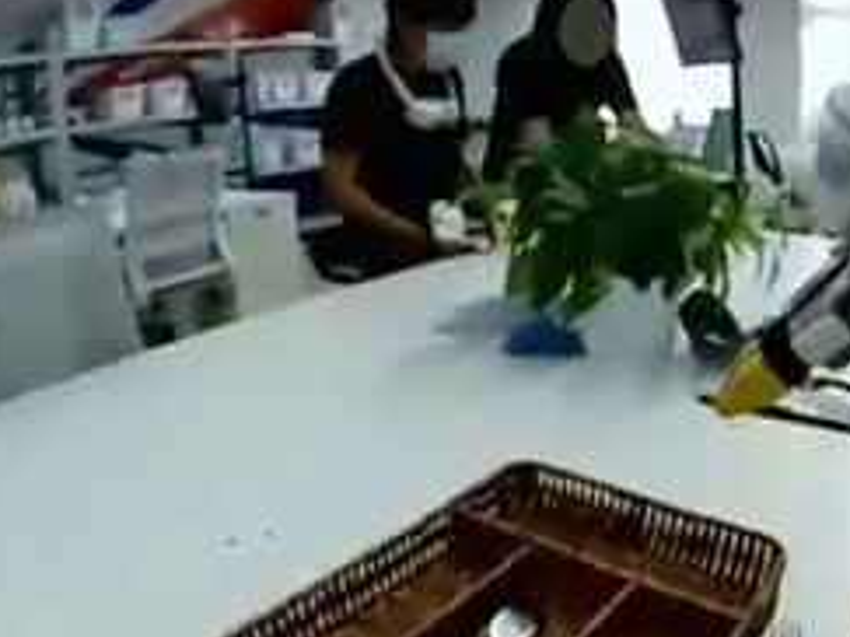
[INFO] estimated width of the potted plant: 0.277m
